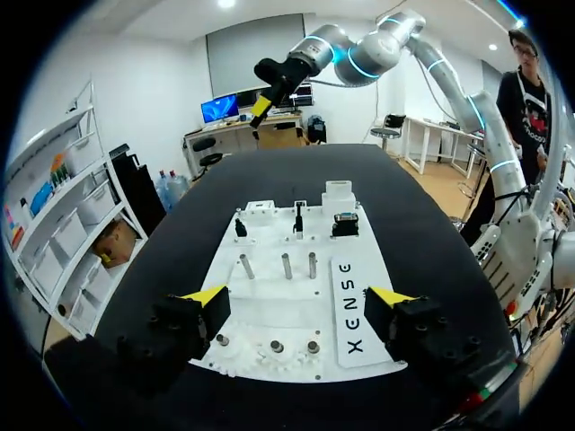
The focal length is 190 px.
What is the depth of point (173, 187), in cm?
164.7
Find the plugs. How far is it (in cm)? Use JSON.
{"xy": [344, 225], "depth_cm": 26.7}
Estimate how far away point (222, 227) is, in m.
0.35
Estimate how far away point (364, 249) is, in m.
0.26
